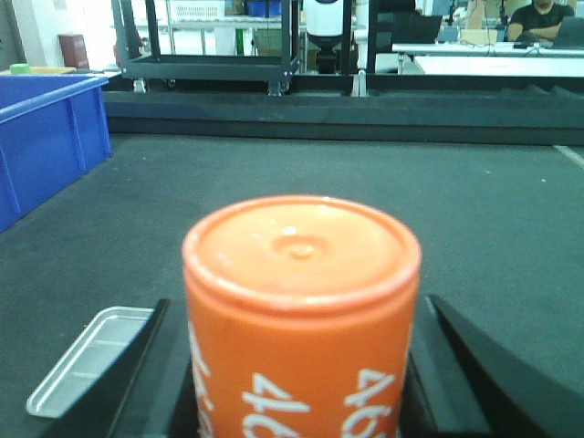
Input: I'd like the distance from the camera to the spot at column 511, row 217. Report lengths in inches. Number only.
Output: 27.6
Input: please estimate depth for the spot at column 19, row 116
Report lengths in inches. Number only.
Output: 27.1
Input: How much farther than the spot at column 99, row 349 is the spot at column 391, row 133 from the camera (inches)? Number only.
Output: 22.2
